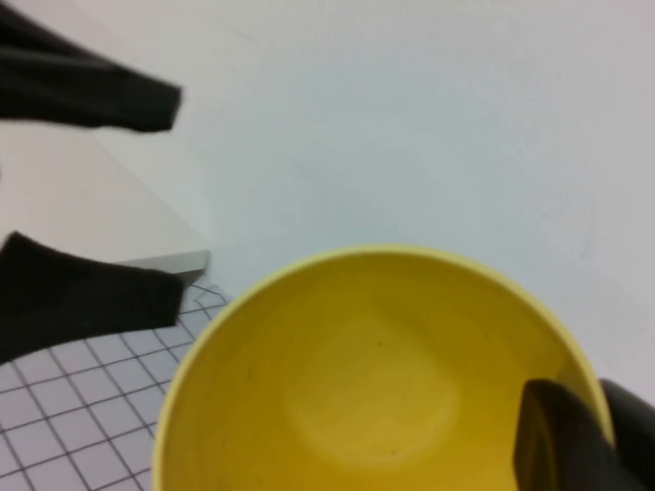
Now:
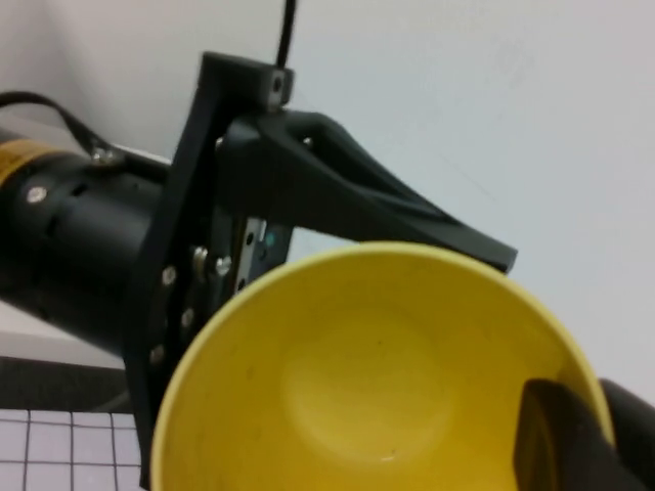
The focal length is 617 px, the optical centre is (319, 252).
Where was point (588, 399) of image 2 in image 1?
on the gripper
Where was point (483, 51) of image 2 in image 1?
out of view
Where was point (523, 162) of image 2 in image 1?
out of view
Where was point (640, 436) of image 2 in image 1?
on the gripper
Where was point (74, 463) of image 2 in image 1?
out of view
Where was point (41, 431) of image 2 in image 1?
out of view
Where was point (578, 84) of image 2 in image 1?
out of view
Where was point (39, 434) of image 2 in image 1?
out of view
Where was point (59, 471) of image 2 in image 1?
out of view
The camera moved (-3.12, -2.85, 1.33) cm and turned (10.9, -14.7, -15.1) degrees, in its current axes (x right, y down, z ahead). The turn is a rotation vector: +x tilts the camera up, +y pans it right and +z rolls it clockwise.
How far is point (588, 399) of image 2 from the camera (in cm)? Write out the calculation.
Match in image 1: it moves with the camera, so can't triangulate
Estimated depth ≈ 10.2 cm
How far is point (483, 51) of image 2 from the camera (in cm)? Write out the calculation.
Match in image 1: out of view, so can't triangulate
Estimated depth ≈ 59.1 cm
